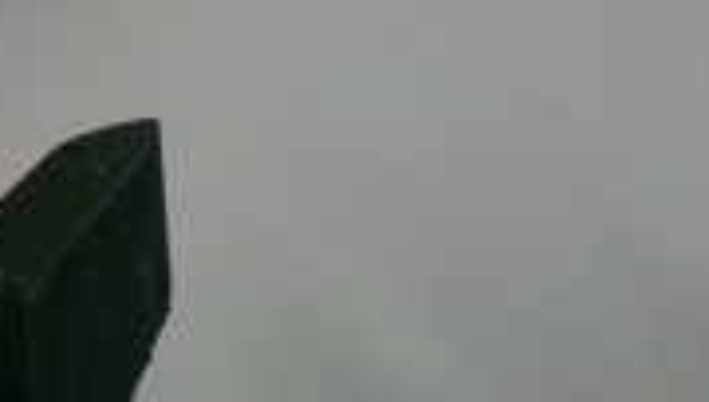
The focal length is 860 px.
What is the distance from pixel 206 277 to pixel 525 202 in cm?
6.9

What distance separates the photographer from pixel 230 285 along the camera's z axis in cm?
17.8

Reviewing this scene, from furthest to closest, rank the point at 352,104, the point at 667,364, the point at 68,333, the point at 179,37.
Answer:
the point at 179,37, the point at 352,104, the point at 667,364, the point at 68,333

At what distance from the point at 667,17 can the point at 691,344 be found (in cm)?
9.5

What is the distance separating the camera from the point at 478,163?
191 mm

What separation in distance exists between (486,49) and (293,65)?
1.95 inches

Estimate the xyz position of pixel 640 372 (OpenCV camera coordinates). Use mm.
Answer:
(52, 31, 157)

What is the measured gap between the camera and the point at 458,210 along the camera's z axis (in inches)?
7.24

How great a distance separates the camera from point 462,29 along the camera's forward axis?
0.723 ft

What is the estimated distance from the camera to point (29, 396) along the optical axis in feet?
0.222

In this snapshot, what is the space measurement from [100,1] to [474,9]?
10.6cm

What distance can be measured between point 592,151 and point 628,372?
5.4 centimetres

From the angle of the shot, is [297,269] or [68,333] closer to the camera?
[68,333]

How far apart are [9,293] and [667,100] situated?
0.550 feet

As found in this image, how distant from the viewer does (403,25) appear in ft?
0.733

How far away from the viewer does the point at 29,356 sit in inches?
2.64

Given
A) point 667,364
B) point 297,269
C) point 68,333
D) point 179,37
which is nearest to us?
point 68,333

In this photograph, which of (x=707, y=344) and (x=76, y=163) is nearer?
(x=76, y=163)

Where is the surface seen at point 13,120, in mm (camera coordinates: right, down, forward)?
(-84, -20, 215)

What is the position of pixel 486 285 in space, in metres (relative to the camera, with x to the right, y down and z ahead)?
(0.026, 0.017, 0.172)

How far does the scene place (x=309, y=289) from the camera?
176mm

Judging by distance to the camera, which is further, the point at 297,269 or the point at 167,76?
the point at 167,76

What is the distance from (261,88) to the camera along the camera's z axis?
214 mm
